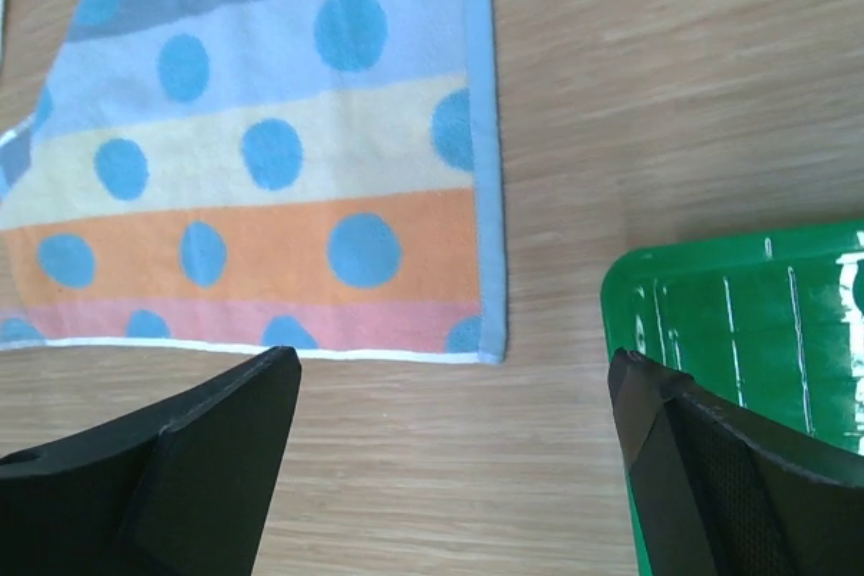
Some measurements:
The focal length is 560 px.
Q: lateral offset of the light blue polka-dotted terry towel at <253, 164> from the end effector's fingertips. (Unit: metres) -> left by 0.131
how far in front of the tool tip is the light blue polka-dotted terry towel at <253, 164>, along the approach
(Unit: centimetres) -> 20.9
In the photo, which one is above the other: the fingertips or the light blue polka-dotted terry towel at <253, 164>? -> the light blue polka-dotted terry towel at <253, 164>
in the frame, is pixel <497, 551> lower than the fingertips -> yes
